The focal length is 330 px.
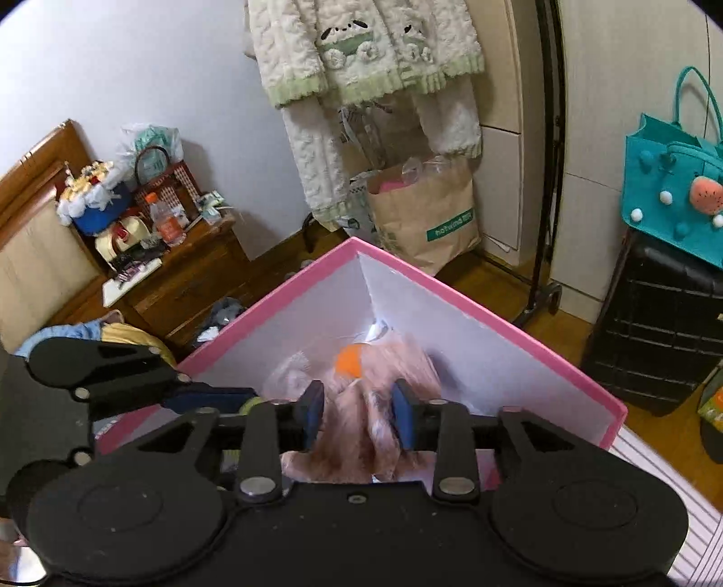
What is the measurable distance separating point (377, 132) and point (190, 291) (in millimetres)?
883

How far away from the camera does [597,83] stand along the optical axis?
45.1 centimetres

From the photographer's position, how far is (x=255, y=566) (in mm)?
36

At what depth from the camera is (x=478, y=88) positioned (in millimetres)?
789

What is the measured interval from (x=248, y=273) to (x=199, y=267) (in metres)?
0.17

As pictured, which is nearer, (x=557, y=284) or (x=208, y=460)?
(x=208, y=460)

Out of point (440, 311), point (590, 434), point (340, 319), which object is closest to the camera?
point (590, 434)

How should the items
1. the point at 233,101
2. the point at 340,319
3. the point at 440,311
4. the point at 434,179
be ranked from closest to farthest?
the point at 440,311 < the point at 340,319 < the point at 434,179 < the point at 233,101

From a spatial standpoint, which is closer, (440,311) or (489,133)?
(440,311)

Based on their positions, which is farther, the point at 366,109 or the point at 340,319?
the point at 366,109

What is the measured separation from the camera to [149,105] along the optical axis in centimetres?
83.1

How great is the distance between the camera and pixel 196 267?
899 millimetres

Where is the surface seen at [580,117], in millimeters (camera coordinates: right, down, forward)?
(512, -448, 544)

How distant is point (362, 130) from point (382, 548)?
135.7cm

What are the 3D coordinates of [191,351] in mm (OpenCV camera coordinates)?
(-536, 122, 1001)

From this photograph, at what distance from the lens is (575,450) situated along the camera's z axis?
59 mm

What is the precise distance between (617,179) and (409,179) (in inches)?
23.19

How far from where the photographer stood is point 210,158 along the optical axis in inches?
42.56

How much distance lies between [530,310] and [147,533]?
1017 millimetres

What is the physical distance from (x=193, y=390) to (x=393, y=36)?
79.0cm

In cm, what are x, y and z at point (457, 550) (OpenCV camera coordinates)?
(1.5, 3.5, 3.9)

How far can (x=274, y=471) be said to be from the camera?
6.2 centimetres

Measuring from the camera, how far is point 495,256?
3.983 feet
